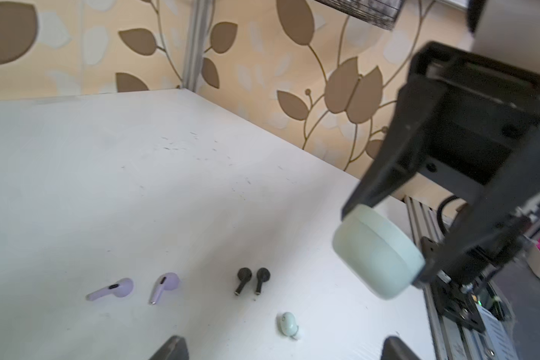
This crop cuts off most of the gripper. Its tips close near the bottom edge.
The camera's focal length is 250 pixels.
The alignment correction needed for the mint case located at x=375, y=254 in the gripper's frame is 0.038 metres to the right and 0.024 metres up.
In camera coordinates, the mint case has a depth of 0.104 metres.
